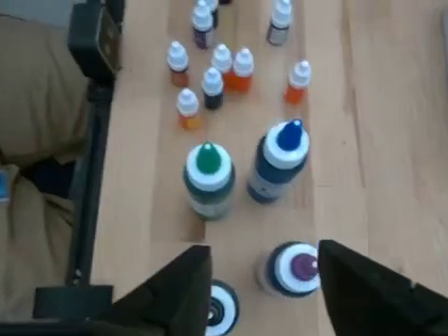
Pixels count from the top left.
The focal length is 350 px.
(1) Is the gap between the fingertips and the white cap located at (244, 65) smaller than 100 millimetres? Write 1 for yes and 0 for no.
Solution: 0
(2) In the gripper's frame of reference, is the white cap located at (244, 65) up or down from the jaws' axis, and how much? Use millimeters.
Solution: up: 55 millimetres
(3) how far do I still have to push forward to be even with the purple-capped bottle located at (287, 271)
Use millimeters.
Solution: 71 millimetres
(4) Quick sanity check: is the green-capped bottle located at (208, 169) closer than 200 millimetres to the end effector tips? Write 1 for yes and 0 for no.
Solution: 1
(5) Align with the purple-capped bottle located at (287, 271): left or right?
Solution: right
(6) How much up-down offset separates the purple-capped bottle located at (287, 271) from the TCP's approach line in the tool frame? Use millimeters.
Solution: down: 53 millimetres
